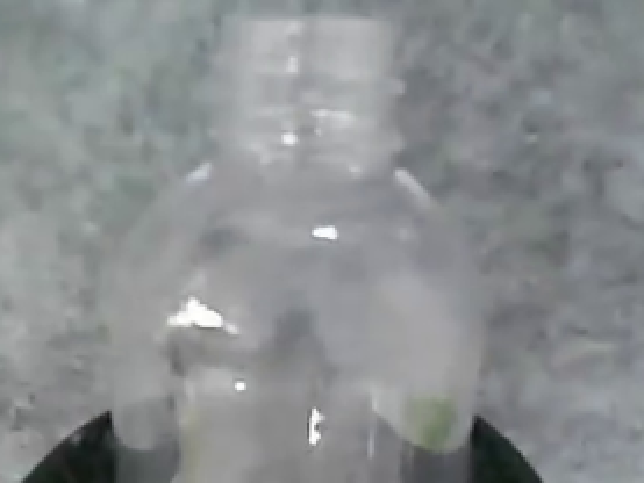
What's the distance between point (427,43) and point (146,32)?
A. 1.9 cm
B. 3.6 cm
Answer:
B
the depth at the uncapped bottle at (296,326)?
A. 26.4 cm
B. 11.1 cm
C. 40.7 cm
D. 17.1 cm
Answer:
B
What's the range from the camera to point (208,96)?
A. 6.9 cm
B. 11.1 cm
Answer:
B
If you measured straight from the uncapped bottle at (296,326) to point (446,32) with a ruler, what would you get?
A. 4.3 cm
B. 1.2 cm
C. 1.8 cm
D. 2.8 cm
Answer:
A
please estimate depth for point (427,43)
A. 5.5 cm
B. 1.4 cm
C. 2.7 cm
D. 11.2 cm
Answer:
D
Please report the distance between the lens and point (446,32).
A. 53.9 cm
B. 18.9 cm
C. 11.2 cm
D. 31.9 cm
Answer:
C
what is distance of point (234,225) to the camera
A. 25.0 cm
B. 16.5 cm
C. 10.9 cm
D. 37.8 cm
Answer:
C
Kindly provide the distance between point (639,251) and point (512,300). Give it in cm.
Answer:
1.9 cm
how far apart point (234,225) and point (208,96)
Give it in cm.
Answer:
1.7 cm
